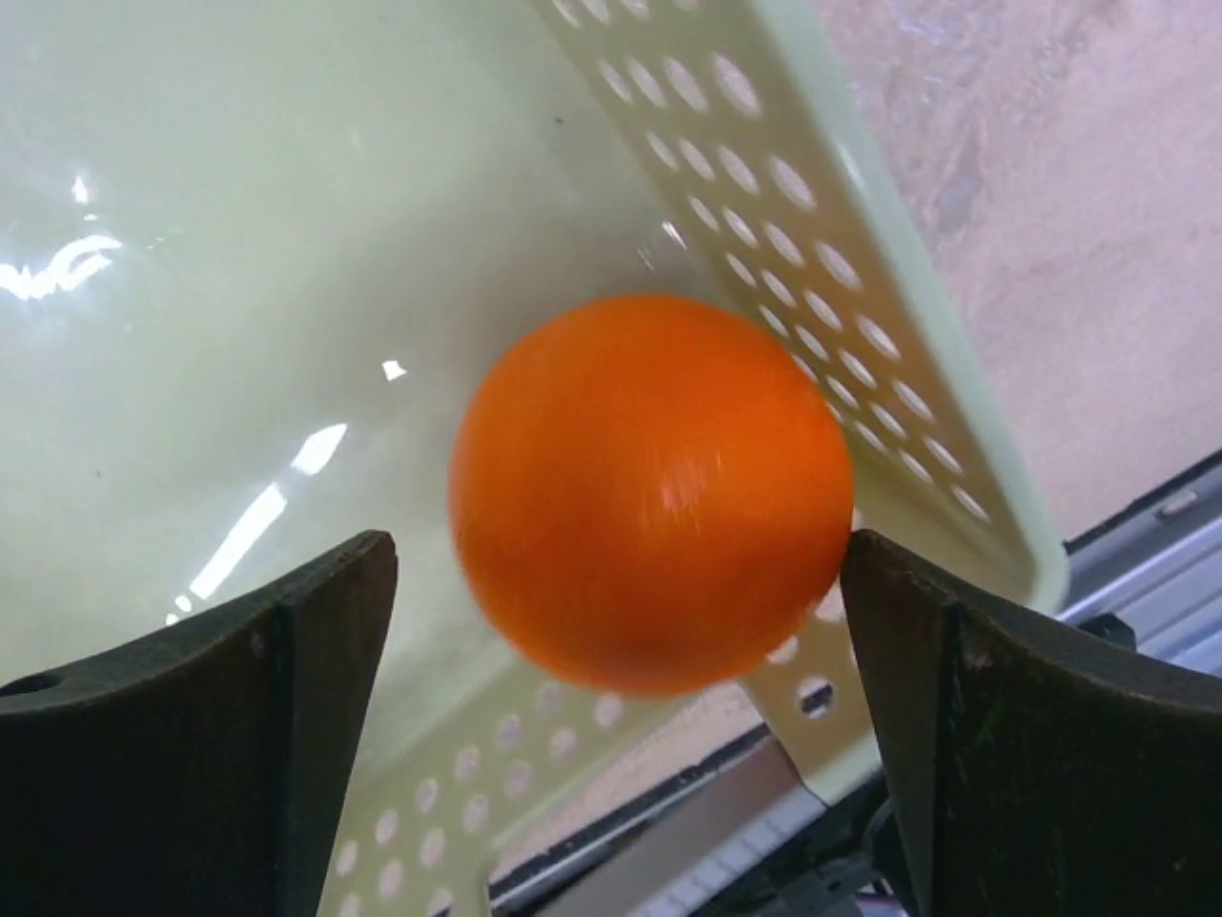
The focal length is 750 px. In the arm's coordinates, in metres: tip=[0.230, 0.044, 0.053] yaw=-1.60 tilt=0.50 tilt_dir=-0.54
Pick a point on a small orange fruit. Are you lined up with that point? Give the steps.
Small orange fruit: pixel (652, 472)
Where the gripper would land: (617, 548)
Gap right in the picture ≈ 0.000 m
Gap up in the picture ≈ 0.025 m
Picture right, in the arm's axes = (cos(yaw), sin(yaw)) = (cos(-1.60), sin(-1.60)) = (-0.029, -1.000)
Picture up, in the arm's axes = (-sin(yaw), cos(yaw)) = (1.000, -0.029)
Move = gap right × picture right + gap up × picture up = 0.000 × (-0.029, -1.000) + 0.025 × (1.000, -0.029) = (0.025, -0.001) m
New position = tip + move = (0.230, 0.044) + (0.025, -0.001) = (0.255, 0.043) m
Length of the move = √(0.025² + (-0.001)²) = 0.025 m
Lined up (within 0.02 m)? 0.025 ≥ 0.02, so no
